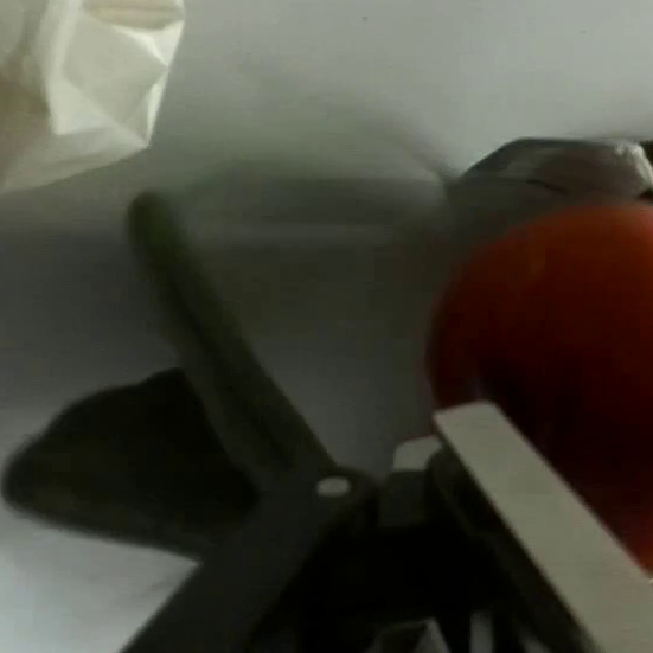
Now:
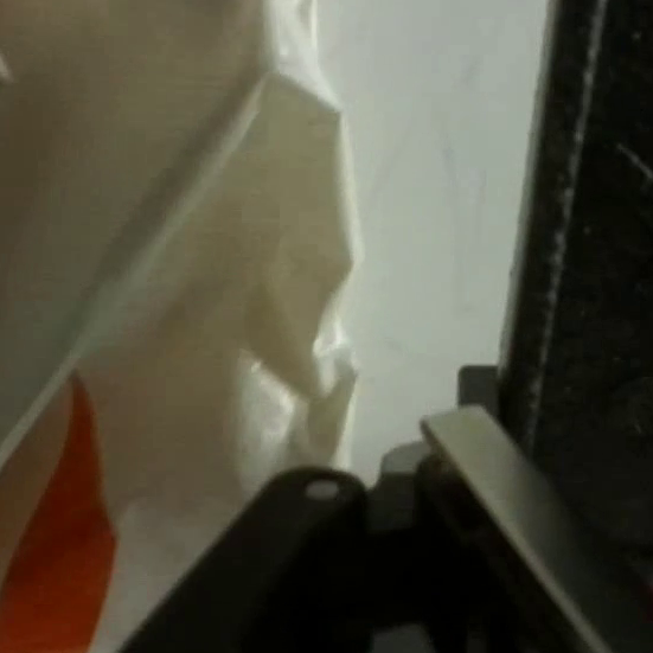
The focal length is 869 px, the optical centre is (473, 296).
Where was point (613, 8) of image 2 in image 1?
out of view
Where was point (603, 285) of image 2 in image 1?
out of view
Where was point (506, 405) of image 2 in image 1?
on the gripper
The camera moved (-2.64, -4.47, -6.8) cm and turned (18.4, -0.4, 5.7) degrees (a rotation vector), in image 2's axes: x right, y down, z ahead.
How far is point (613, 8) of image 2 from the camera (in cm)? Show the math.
Match in image 1: out of view, so can't triangulate
Depth by eye ≈ 12.4 cm
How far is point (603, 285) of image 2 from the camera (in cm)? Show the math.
Match in image 1: out of view, so can't triangulate
Depth by eye ≈ 14.3 cm
